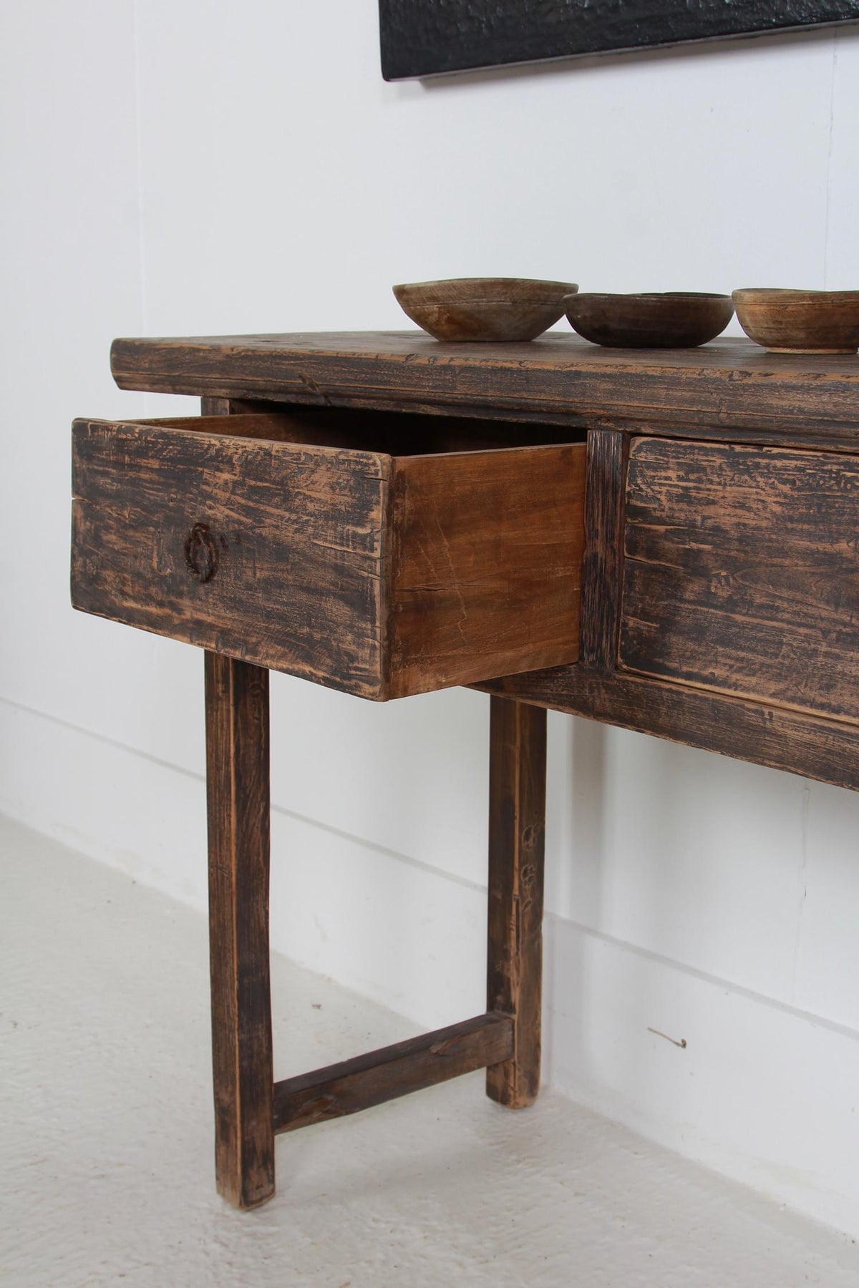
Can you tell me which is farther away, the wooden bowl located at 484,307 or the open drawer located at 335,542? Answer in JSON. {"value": "wooden bowl"}
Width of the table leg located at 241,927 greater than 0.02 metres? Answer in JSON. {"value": true}
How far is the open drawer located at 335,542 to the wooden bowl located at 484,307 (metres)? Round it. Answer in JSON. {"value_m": 0.4}
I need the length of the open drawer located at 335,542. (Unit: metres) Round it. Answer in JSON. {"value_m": 0.4}
